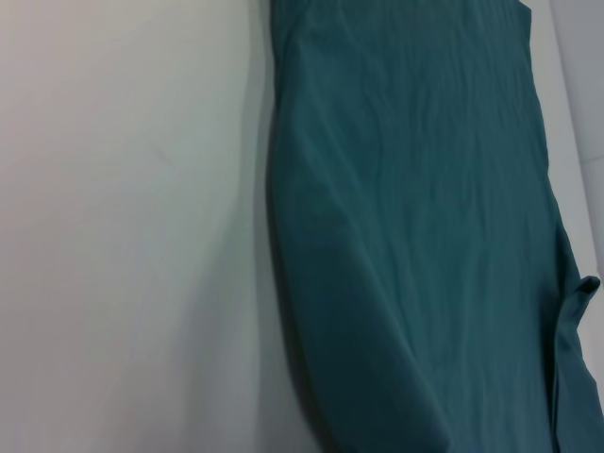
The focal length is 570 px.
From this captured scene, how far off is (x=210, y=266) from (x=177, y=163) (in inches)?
1.35

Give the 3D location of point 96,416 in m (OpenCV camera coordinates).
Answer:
(-0.048, 0.045, 0.140)

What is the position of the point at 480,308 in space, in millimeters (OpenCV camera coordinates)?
(121, 51, 379)

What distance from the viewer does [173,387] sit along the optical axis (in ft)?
0.529

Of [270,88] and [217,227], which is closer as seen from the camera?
[217,227]

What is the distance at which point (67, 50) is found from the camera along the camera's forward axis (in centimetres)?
15.7

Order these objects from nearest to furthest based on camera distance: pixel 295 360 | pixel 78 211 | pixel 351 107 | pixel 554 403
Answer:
1. pixel 78 211
2. pixel 295 360
3. pixel 351 107
4. pixel 554 403

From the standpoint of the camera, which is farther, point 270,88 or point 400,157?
point 400,157

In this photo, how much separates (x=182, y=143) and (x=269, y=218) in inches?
1.78

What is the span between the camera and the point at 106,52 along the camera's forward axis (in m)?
0.168

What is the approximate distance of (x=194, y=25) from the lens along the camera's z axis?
205 millimetres

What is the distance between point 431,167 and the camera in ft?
1.190

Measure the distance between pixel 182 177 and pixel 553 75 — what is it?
34.57 inches

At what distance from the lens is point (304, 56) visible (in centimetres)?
24.2

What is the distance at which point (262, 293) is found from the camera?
202 mm

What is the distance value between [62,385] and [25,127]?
6.3 cm

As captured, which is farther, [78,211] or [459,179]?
[459,179]

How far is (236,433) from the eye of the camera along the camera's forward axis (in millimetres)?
176

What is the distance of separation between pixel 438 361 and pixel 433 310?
0.028m

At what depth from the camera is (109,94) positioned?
0.166 metres

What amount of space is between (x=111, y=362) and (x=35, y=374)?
20 mm

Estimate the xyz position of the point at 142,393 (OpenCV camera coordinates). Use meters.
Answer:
(-0.040, 0.043, 0.152)

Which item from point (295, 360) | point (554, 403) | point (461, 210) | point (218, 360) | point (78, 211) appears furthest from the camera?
point (554, 403)
